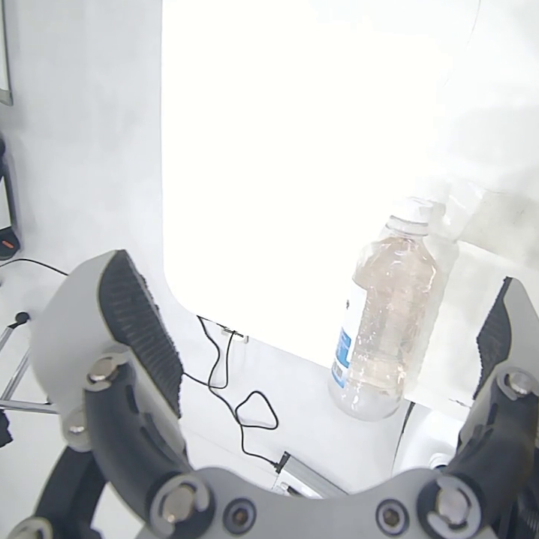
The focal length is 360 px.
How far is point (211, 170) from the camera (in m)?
0.356
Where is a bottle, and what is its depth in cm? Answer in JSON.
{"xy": [387, 302], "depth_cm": 27.1}
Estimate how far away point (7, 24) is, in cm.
125.8
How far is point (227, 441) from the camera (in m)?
1.374
